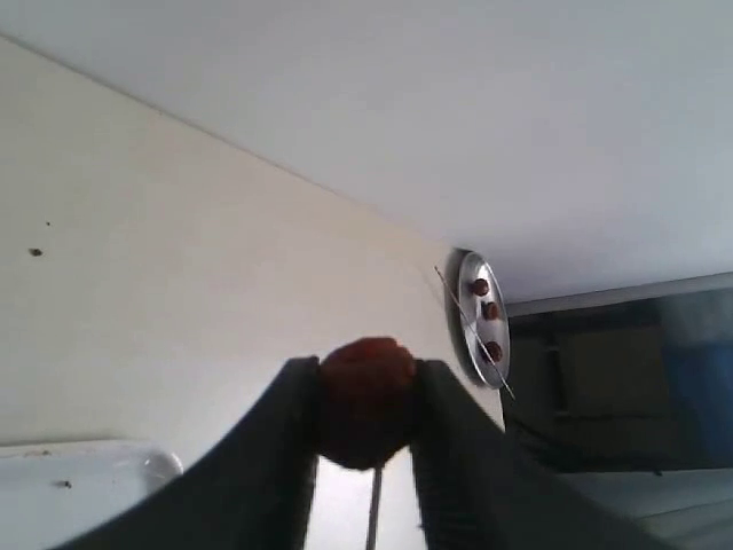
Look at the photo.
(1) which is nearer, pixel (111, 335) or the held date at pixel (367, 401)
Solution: the held date at pixel (367, 401)
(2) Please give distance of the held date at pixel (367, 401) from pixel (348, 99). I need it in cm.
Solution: roughly 31.9 cm
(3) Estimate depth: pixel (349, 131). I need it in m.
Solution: roughly 0.445 m
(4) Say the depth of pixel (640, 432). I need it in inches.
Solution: roughly 111.9 in
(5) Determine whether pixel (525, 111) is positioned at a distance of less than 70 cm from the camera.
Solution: yes
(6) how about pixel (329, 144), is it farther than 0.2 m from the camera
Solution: yes
